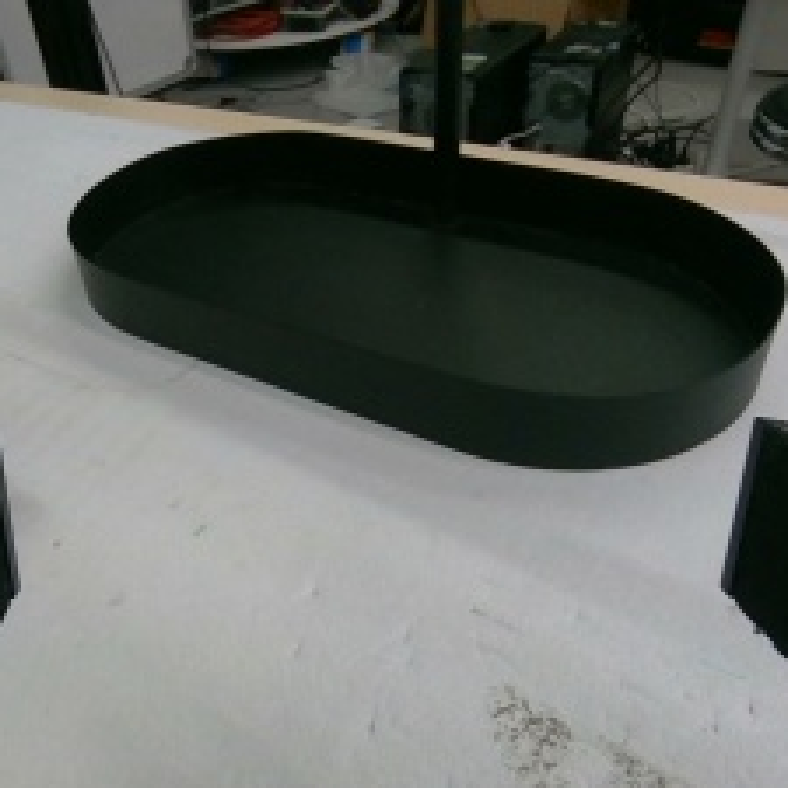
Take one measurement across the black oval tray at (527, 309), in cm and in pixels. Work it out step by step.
Actual size ≈ 28.4 cm
Edges: (70, 223), (761, 361)
Size in pixels = sqrt((761 - 70)^2 + (361 - 223)^2) = 705 px
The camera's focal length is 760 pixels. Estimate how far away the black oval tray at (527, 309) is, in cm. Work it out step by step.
Depth = focal length * actual size / size in pixels = 760 * 28.4 / 705 = 30.6 cm
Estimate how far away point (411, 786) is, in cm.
16.6
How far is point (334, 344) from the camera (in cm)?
25.1
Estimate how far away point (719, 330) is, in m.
0.280
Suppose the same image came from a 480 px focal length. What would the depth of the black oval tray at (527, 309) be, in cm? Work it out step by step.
Depth = focal length * actual size / size in pixels = 480 * 28.4 / 705 = 19.3 cm
